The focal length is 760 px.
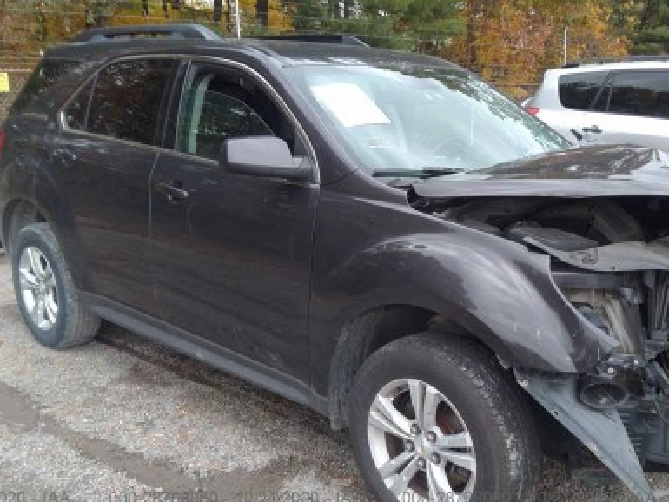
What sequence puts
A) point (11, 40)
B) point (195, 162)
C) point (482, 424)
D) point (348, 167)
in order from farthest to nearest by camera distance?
point (11, 40) → point (195, 162) → point (348, 167) → point (482, 424)

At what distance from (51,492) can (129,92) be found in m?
2.09

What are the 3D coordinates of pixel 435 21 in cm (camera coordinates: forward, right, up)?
(1534, 203, 458)

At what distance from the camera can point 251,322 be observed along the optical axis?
11.3ft

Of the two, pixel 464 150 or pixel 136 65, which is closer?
pixel 464 150

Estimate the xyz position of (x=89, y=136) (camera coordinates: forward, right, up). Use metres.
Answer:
(4.39, -1.36, 0.63)

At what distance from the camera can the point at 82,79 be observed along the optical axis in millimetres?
4607

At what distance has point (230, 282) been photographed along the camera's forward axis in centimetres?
350

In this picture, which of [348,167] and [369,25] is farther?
[369,25]

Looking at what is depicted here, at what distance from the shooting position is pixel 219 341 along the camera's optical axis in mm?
3659

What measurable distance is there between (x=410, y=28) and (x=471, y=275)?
13.6 meters

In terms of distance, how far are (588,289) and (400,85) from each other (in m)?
1.56

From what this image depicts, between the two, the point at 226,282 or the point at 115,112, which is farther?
the point at 115,112

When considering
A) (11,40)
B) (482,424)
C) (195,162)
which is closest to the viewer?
(482,424)

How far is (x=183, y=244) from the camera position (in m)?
3.71

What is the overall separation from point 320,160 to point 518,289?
104 centimetres

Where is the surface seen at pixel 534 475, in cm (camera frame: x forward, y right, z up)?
(255, 69, -77)

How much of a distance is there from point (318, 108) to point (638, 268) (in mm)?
1483

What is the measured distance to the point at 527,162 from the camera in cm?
333

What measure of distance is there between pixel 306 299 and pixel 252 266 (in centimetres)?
34

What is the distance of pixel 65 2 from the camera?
14.1 metres

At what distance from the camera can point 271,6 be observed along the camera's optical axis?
48.8 feet

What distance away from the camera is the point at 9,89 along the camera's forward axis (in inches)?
467
